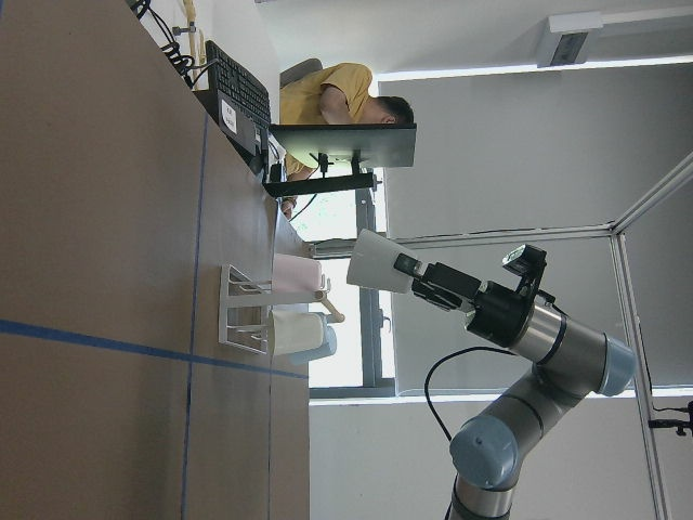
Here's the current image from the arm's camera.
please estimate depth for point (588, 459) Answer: 226.8cm.
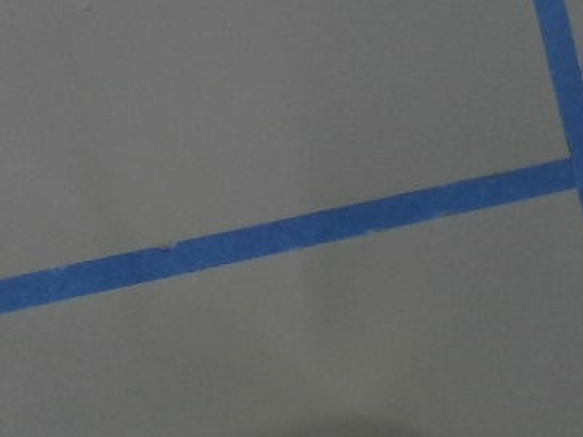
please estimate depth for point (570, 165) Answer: 23.7cm.
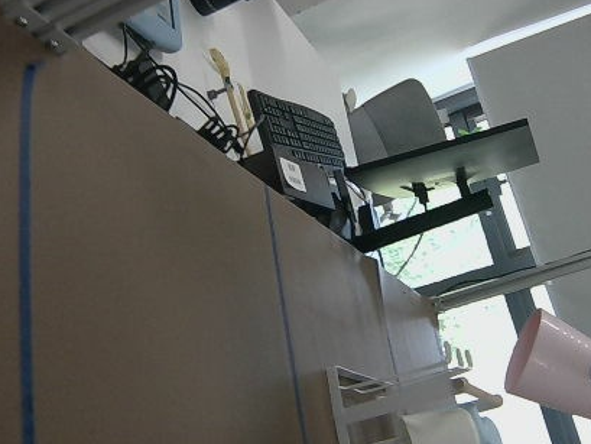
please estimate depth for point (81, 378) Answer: 49.2cm.
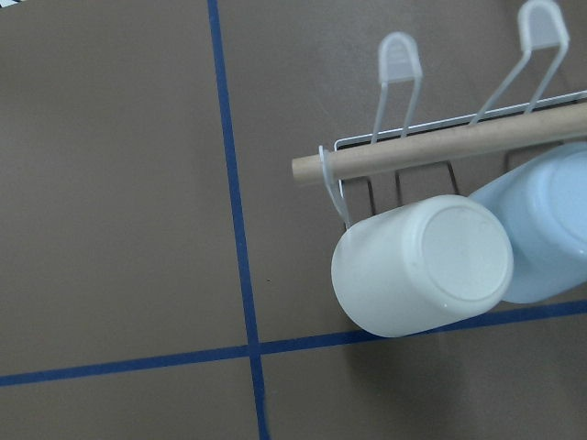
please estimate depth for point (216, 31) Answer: 40.8cm.
